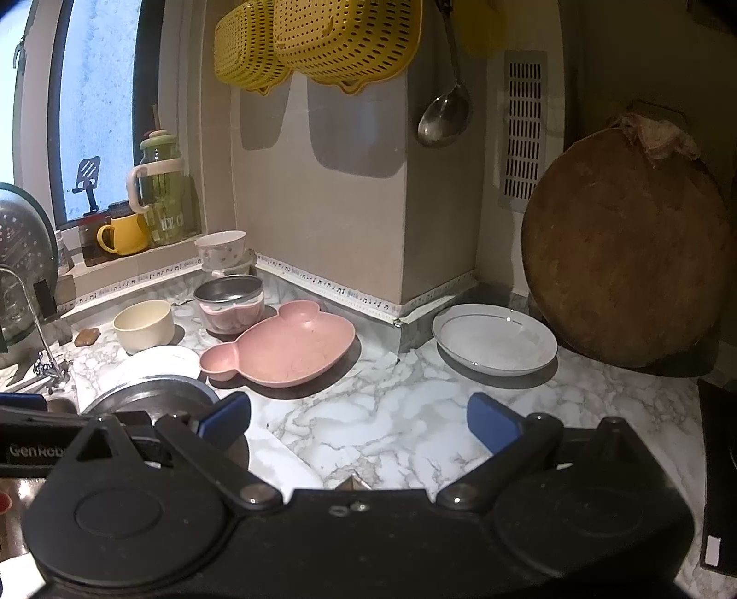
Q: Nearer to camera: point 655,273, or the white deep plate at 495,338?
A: Point 655,273
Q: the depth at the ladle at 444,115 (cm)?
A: 36.7 cm
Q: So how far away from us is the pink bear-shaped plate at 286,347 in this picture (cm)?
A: 51.6 cm
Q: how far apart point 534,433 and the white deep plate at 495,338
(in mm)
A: 505 mm
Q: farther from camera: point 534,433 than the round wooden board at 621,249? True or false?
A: False
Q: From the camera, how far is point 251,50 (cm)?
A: 41.0 cm
